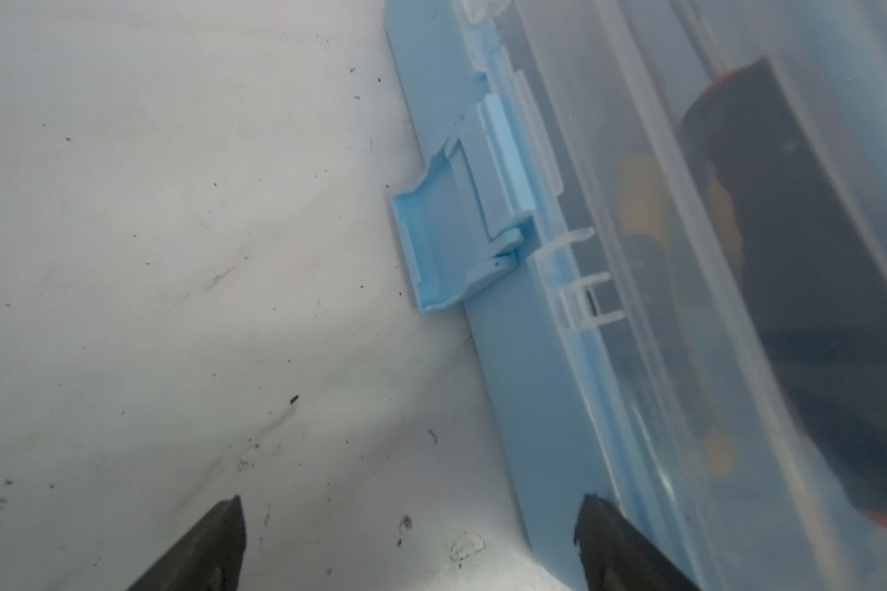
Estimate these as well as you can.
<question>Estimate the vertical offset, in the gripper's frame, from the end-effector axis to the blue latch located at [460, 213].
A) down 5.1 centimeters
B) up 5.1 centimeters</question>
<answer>B) up 5.1 centimeters</answer>
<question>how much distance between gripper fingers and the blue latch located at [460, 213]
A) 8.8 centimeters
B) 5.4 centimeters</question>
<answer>A) 8.8 centimeters</answer>
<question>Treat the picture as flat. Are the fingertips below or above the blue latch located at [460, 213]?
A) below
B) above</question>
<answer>A) below</answer>
